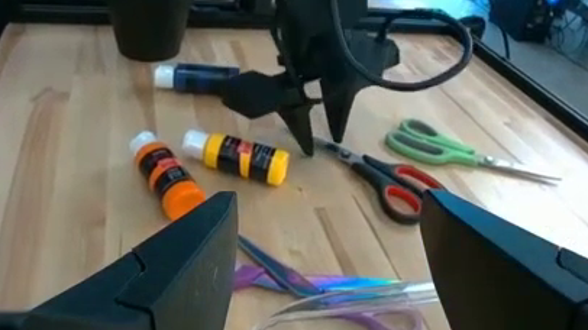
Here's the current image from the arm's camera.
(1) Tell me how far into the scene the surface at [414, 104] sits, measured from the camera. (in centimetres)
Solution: ~62.2cm
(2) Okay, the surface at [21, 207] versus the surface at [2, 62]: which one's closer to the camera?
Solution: the surface at [21, 207]
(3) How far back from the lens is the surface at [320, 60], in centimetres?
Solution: ~41.5cm
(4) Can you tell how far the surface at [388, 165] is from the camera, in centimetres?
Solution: ~48.3cm
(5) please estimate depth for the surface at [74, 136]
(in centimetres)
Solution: ~46.4cm
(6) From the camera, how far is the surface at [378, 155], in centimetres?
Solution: ~51.5cm
